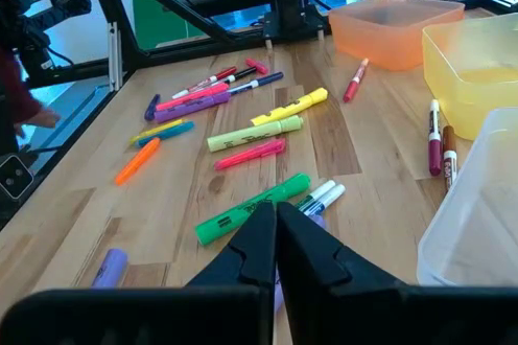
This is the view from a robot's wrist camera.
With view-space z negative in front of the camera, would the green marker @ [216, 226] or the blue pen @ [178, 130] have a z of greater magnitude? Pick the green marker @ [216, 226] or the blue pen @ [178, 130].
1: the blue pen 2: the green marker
1: the blue pen
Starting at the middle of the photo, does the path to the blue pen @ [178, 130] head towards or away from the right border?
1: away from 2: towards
1: away from
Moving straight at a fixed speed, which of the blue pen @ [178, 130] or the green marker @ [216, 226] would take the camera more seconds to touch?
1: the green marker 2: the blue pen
2: the blue pen
